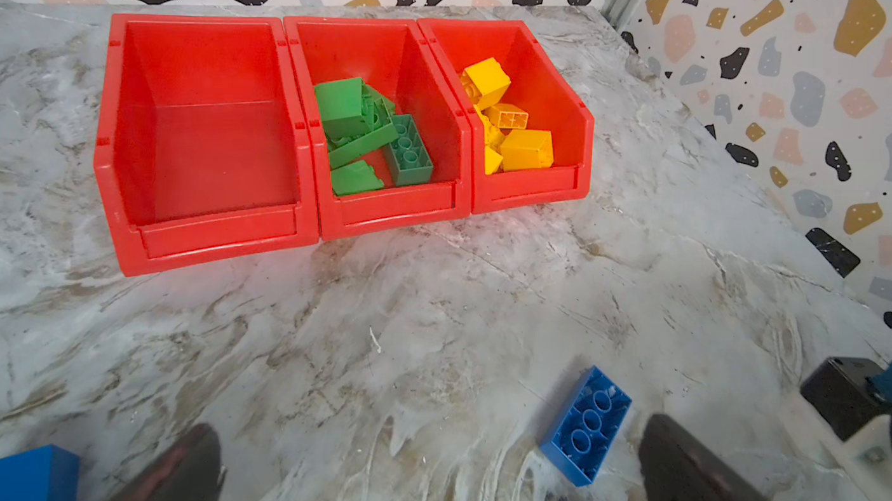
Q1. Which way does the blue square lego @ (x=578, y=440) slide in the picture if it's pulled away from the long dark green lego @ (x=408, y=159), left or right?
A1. right

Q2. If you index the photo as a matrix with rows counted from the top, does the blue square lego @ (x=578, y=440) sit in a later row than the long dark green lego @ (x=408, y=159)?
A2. yes

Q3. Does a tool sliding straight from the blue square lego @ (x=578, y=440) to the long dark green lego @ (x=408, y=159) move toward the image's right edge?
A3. no

